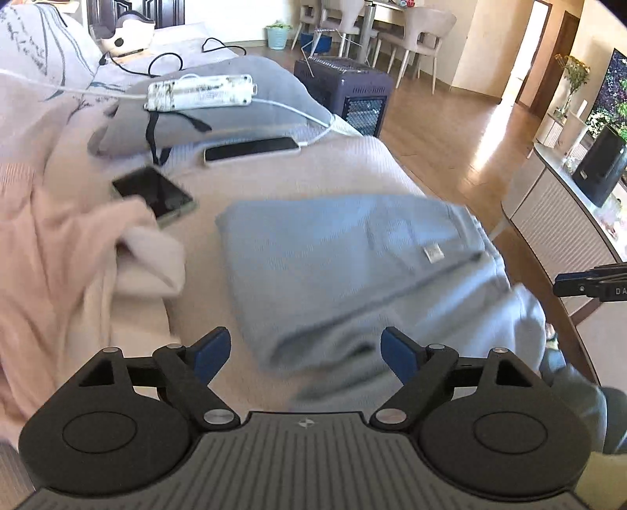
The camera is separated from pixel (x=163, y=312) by 0.23 m.
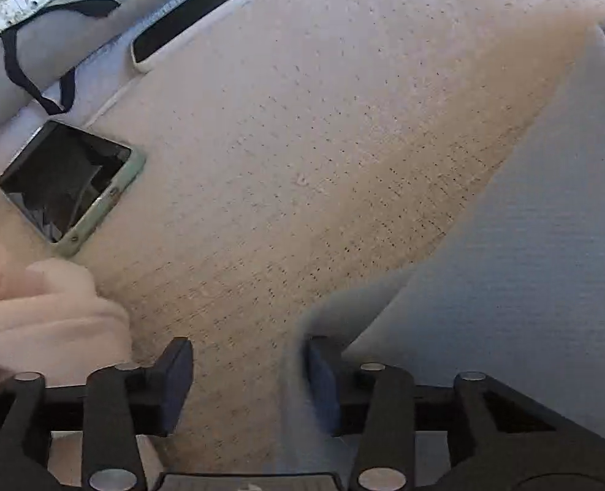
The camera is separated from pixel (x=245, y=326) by 0.19 m.
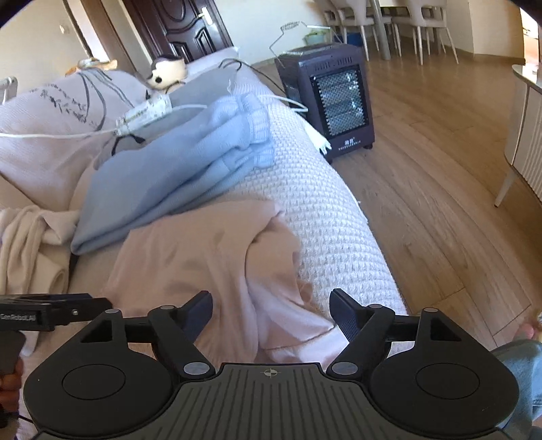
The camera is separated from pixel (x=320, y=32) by 2.56 m.
